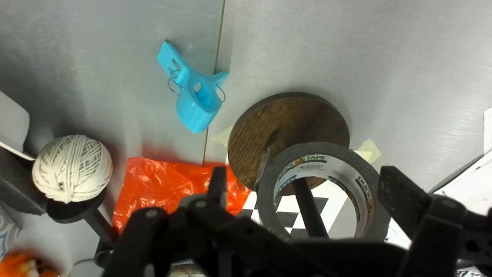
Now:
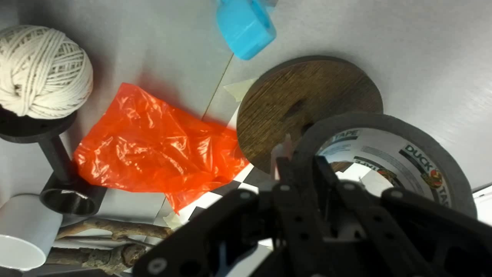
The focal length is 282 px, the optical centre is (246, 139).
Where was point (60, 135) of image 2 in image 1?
[99, 208]
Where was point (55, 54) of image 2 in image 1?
[81, 154]
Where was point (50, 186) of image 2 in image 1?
[100, 249]
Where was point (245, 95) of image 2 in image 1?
[229, 138]
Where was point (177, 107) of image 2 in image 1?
[180, 163]
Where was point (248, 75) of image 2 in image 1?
[227, 125]
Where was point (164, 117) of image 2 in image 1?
[168, 173]
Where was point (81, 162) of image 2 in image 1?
[119, 226]
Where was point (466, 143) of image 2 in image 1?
[437, 127]
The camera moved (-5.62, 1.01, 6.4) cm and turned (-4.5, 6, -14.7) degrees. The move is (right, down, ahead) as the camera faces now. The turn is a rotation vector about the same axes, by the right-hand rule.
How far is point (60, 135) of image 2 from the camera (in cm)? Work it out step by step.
Match in image 1: (99, 208)
Lens distortion: small
Corrected for the turn = (99, 208) rotated by (4.5, -6, 14.7) degrees = (50, 144)
Shift in x = 50 - 60 = -10 px
Pixels from centre = 50 - 246 = -196 px
Depth = (focal length * move right - pixels from centre * move ahead) / shift = (282 * (-5.62) - (-196) * 6.4) / (-10) = (-1584.84 - (-1254.4)) / (-10) = -330.44 / (-10) = 33.0 cm
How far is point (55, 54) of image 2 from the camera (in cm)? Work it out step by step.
Match in image 1: (81, 154)
Lens distortion: small
Corrected for the turn = (81, 154) rotated by (4.5, -6, 14.7) degrees = (43, 83)
Shift in y = 83 - 54 = 29 px
Pixels from centre = 83 - 139 = -56 px
Depth = (focal length * move down - pixels from centre * move ahead) / shift = (282 * 1.01 - (-56) * 6.4) / 29 = (284.82 - (-358.4)) / 29 = 643.22 / 29 = 22.2 cm
